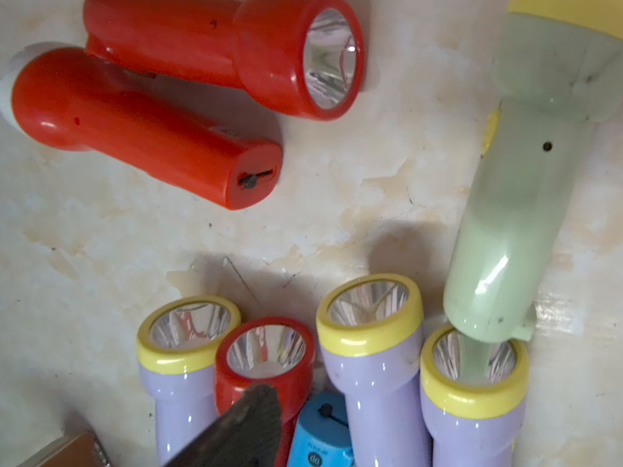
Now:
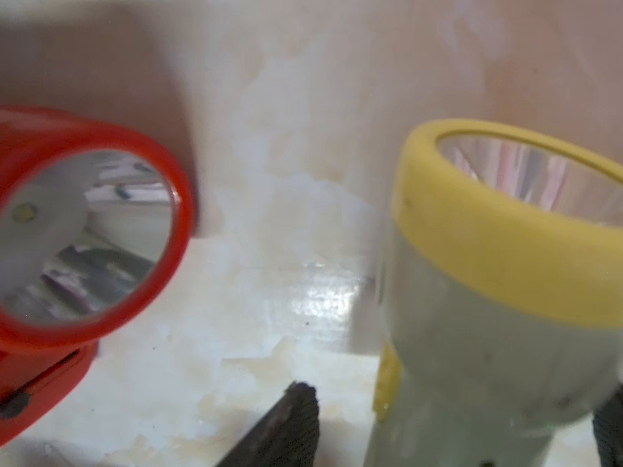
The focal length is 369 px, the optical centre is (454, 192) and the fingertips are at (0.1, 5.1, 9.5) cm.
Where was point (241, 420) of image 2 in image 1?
[368, 226]
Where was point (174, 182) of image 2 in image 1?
[359, 47]
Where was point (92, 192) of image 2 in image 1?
[332, 36]
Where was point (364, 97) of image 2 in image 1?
out of view
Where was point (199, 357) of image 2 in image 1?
[347, 179]
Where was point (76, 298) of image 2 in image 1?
[320, 92]
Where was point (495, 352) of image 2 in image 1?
[559, 49]
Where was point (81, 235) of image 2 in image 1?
[319, 64]
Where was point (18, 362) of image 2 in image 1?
[254, 155]
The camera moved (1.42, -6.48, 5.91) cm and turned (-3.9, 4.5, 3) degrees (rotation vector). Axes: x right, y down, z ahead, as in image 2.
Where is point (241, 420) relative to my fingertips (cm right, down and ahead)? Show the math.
Match in image 1: (368, 226)
Lens distortion: small
With the camera's turn undone = (368, 226) rotated by (3.9, -4.5, -3) degrees = (339, 207)
Parallax in y = 207 - 420 = -213 px
Pixels from centre = 207 - 192 = 15 px
Depth = (focal length · move down - pixels from centre · move ahead) / parallax = (369 · (-6.48) - 15 · 5.91) / (-213) = (-2391.12 - 88.65) / (-213) = -2479.77 / (-213) = 11.6 cm
Right of the camera ≈ -6.7 cm
Down from the camera ≈ 6.7 cm
Offset = (right, down, depth) - fingertips = (-6.7, 6.7, 11.6) - (0.1, 5.1, 9.5) = (-6.8, 1.6, 2.1) cm
Is that point where the fingertips would close? no
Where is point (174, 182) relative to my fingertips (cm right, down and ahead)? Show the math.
Match in image 1: (359, 47)
Lens distortion: small, but non-square pixels can throw off triangulation
Estimated depth ≈ 9.4 cm
Right of the camera = (x - centre x) · depth / focal length = (174 - 454) · 9.4 / 369 = -7.1 cm
Down from the camera = (y - centre y) · depth / focal length = (182 - 192) · 9.4 / 369 = -0.3 cm
Offset = (right, down, depth) - fingertips = (-7.1, -0.3, 9.4) - (0.1, 5.1, 9.5) = (-7.2, -5.4, -0.1) cm
Is that point where the fingertips would close? no
